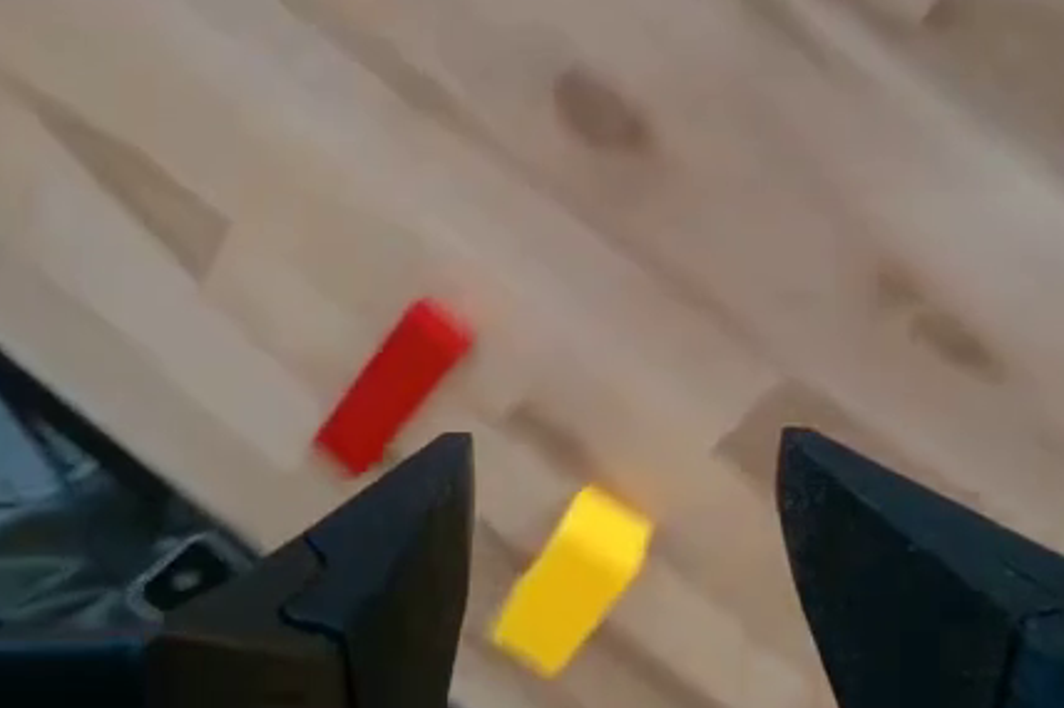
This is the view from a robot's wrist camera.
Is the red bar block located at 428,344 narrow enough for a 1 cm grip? No.
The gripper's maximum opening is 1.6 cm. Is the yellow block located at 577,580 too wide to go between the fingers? Yes.
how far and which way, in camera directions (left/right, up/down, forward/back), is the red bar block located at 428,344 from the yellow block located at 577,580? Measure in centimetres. left 5.2, up 8.2 and forward 0.1
